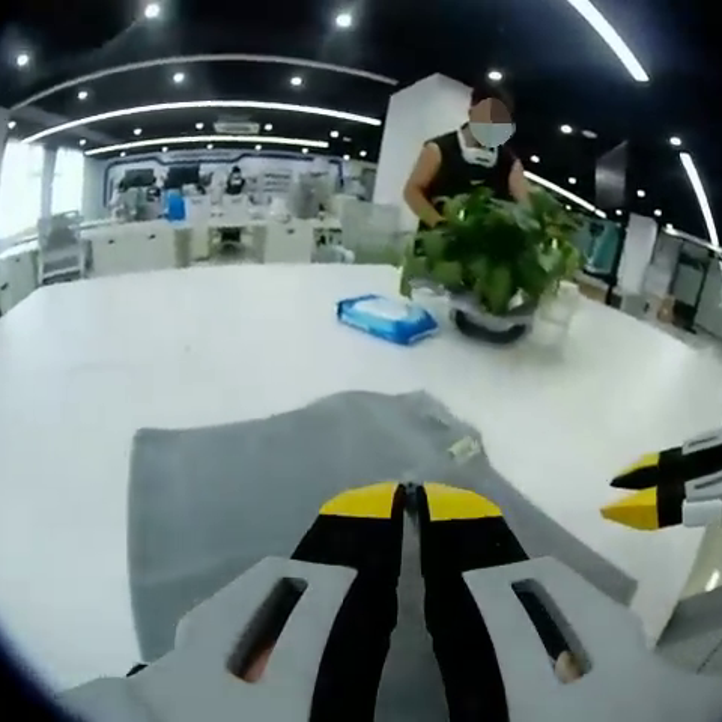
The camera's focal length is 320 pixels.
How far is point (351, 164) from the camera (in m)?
5.307
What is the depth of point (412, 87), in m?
2.974
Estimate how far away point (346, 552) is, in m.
0.068
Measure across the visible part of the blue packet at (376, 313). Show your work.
True span ≈ 18.2 cm
Endpoints: (343, 301), (432, 333)
Span in the image = √((432 - 343)² + (333 - 301)²) = 95 px
